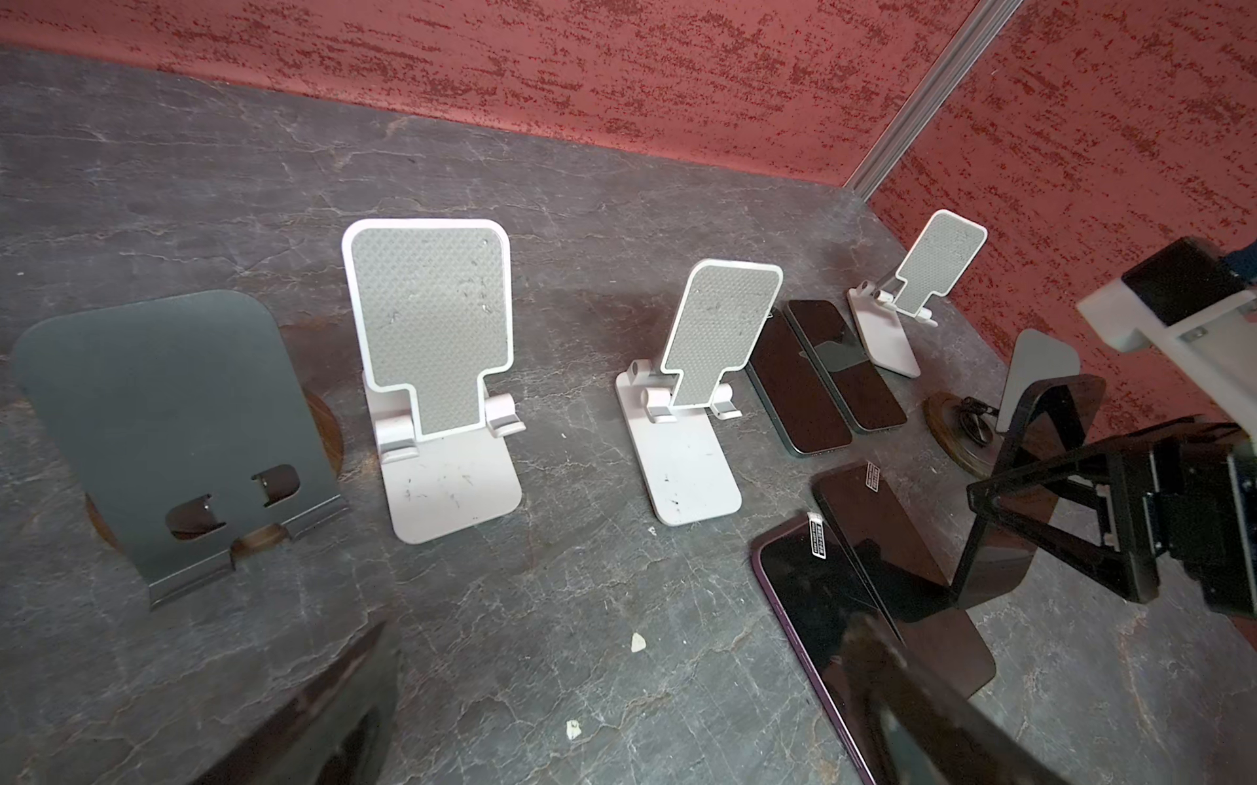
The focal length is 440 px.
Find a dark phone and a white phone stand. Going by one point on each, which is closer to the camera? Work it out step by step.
Dark phone: pixel (818, 595), depth ~ 28.0 cm
White phone stand: pixel (425, 268), depth ~ 18.7 cm
Comparison: 18.7 < 28.0
Answer: white phone stand
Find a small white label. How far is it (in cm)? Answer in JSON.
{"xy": [814, 519], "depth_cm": 30.9}
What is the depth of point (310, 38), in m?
0.387
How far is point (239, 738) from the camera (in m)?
0.169
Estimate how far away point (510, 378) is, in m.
0.301
